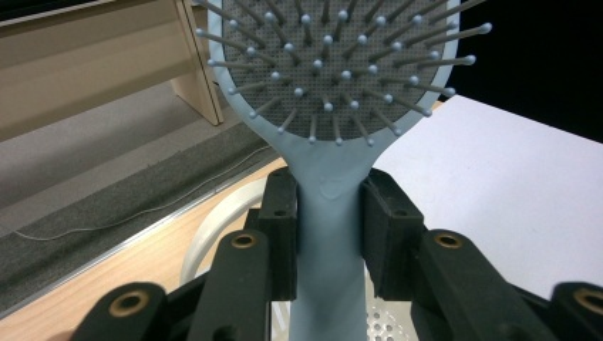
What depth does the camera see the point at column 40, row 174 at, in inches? 59.6 in
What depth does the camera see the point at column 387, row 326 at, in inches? 9.2 in
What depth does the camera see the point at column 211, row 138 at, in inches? 65.0 in
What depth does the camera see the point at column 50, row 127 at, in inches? 72.3 in
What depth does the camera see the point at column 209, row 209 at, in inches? 14.7 in
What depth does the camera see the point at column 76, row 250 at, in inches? 45.8 in
